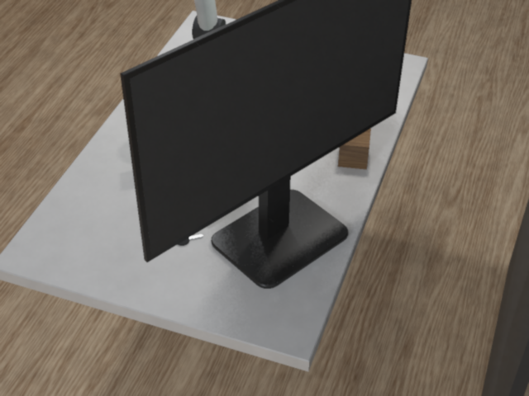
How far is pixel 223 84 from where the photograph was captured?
4.206 ft

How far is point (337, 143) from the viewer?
158.5 centimetres

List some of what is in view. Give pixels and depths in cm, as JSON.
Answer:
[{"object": "block", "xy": [355, 152], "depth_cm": 174.7}]

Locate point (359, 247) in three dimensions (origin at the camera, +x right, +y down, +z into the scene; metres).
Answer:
(0.269, 0.141, 2.465)

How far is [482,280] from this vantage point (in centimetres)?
237.8

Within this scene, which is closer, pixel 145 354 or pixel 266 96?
pixel 266 96

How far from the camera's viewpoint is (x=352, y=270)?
94.62 inches

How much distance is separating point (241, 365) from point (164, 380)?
0.19 meters

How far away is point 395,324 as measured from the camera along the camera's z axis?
2267mm

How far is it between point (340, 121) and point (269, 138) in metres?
0.18

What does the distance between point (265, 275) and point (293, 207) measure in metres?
0.18

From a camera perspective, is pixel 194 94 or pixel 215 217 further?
pixel 215 217

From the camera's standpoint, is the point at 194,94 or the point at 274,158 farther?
the point at 274,158

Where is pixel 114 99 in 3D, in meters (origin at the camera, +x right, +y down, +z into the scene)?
(-0.507, -0.334, 2.958)

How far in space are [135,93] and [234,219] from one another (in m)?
0.54

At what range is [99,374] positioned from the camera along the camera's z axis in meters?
2.15

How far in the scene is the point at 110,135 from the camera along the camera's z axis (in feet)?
6.06

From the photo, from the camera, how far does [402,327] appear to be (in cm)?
226.1
